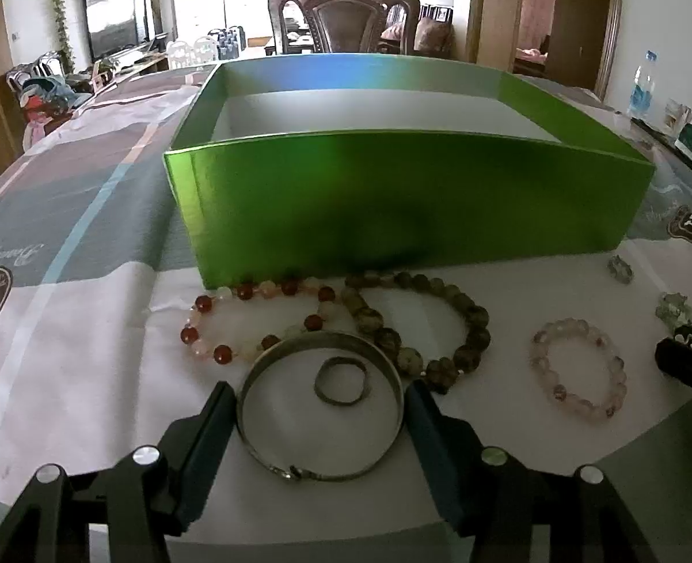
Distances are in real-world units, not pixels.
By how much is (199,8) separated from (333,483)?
19.810 feet

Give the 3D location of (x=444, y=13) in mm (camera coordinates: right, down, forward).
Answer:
(787, -2019, 2031)

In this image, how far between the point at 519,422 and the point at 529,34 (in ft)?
20.603

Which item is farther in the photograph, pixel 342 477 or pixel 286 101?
pixel 286 101

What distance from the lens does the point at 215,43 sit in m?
3.497

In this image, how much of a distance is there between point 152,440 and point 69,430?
4.1cm

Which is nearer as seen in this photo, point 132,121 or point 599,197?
point 599,197

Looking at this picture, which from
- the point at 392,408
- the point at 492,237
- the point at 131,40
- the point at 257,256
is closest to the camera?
the point at 392,408

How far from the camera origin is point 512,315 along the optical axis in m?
0.156

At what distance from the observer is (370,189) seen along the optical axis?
0.443 feet

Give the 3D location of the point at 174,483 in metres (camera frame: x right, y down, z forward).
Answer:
(-0.038, 0.045, 0.062)

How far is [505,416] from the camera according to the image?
12.0 centimetres

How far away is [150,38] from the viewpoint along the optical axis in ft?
11.826

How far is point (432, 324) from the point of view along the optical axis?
15.1cm

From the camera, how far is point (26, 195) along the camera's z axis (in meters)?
0.239

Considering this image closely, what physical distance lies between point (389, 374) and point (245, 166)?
0.303ft

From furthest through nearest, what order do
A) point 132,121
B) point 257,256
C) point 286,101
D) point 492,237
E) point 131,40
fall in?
point 131,40 > point 132,121 > point 286,101 > point 492,237 > point 257,256

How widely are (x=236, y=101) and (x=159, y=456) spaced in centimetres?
28.3

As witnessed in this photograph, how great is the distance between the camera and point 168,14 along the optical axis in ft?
12.045

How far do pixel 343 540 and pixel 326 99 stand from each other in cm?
30.7

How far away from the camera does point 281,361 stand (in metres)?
0.134

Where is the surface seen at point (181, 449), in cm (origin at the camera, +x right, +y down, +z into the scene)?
(-4.0, 4.1, 7.3)

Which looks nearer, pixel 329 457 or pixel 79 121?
pixel 329 457
